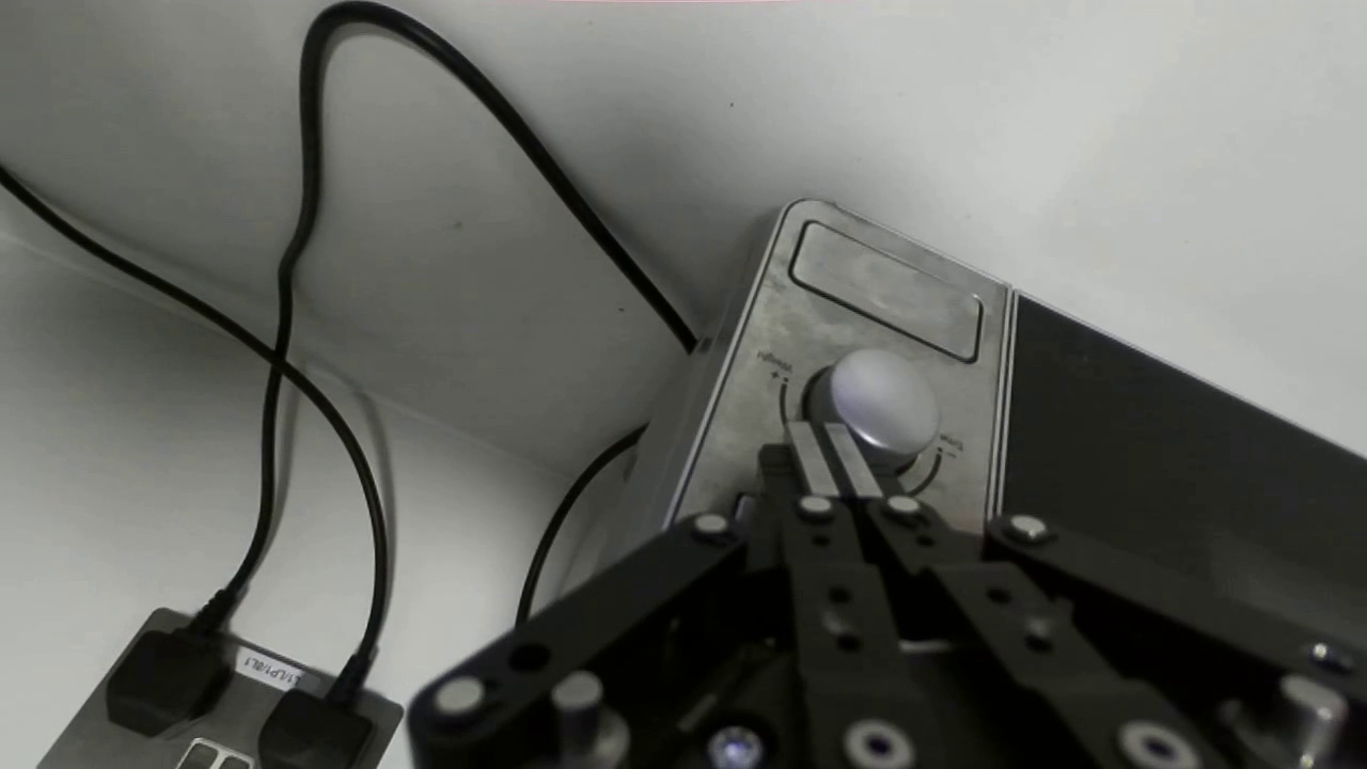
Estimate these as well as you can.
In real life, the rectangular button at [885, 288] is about 6.0 centimeters long.
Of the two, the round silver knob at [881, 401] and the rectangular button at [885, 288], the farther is the rectangular button.
